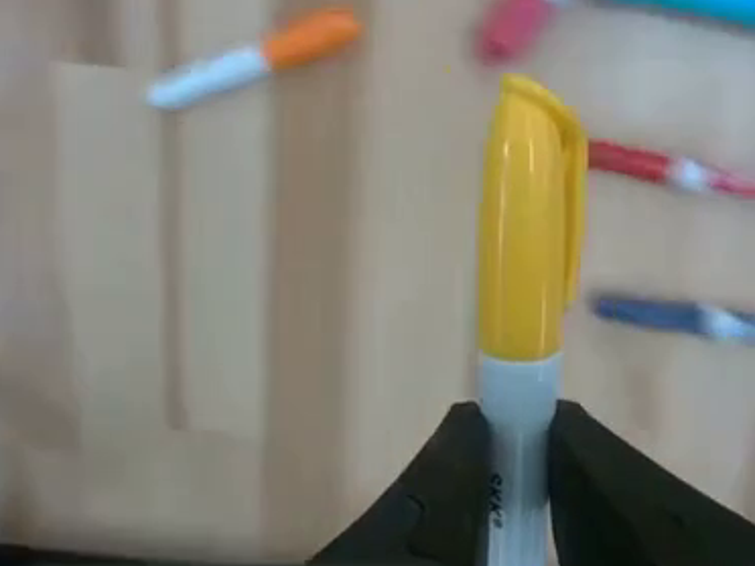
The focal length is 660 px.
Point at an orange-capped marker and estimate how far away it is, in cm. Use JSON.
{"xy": [317, 35], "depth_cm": 24.3}
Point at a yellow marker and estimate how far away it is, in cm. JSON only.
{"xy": [534, 177], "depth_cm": 8.8}
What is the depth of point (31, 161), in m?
0.264
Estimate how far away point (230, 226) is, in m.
0.267
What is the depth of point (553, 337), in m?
0.095
